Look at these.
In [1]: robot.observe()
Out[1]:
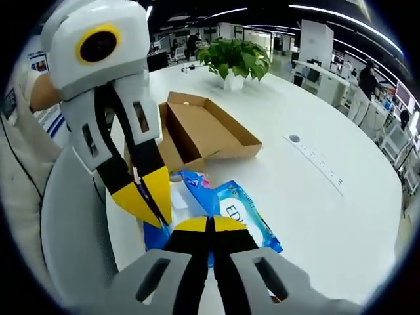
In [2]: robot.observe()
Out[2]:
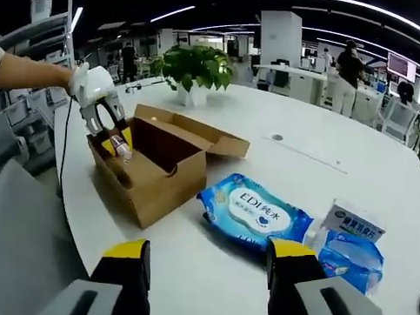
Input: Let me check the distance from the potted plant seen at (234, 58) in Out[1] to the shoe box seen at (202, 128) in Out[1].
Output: Just about 40.9 centimeters.
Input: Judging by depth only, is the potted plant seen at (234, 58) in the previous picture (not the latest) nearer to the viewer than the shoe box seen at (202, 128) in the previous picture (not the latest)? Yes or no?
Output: No.
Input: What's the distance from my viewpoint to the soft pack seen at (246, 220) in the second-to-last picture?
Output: It's roughly 21.5 centimeters from the lens.
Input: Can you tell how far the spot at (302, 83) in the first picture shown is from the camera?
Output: I'd estimate 287.9 centimeters.
